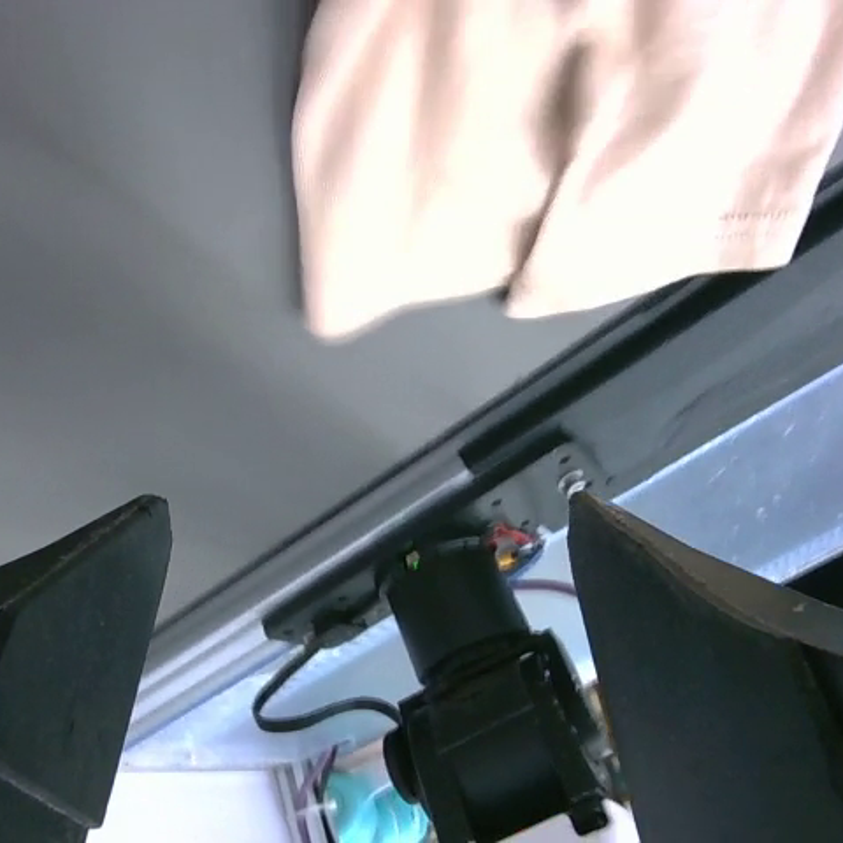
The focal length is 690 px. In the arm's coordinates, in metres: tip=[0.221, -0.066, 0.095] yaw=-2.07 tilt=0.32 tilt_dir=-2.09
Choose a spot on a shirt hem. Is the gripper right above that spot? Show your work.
Shirt hem: at (749, 239)
Going straight down, the gripper lands at: (275, 271)
Gap right in the image ≈ 0.165 m
Gap up in the image ≈ -0.018 m (measured in the arm's xy plane; from this camera angle, the point appears above the landing spot)
Image right, in the arm's axes = (cos(yaw), sin(yaw)) = (cos(-2.07), sin(-2.07)) = (-0.479, -0.878)
Image up, in the arm's axes = (-sin(yaw), cos(yaw)) = (0.878, -0.479)
Move = gap right × image right + gap up × image up = 0.165 × (-0.479, -0.878) + (-0.018) × (0.878, -0.479) = (-0.095, -0.136) m
New position = tip + move = (0.221, -0.066) + (-0.095, -0.136) = (0.126, -0.202) m
Distance to move = √((-0.095)² + (-0.136)²) = 0.166 m
Lined up (within 0.02 m)? 0.166 ≥ 0.02, so no
